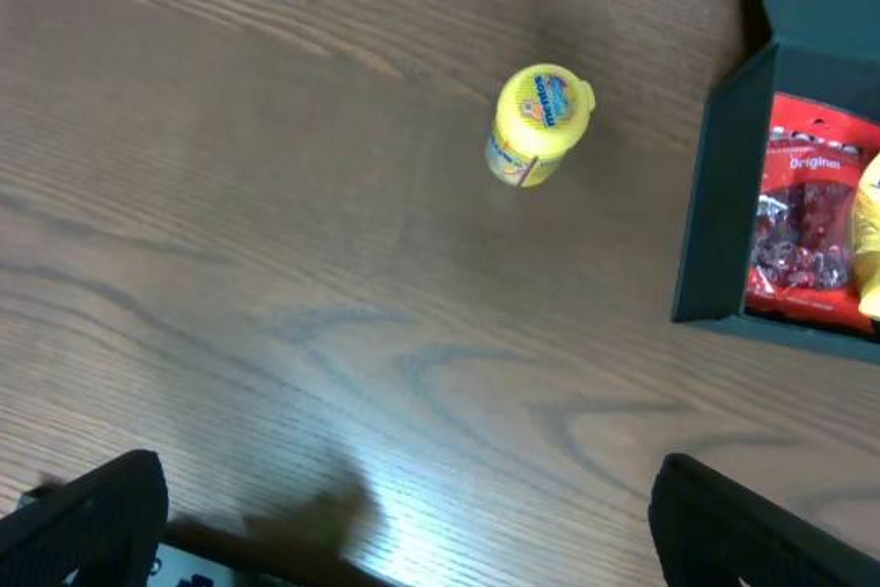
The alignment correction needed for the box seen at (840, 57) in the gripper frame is 27.1 centimetres right and 6.0 centimetres up.
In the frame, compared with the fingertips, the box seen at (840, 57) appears higher.
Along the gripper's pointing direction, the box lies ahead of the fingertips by 28.7 centimetres.
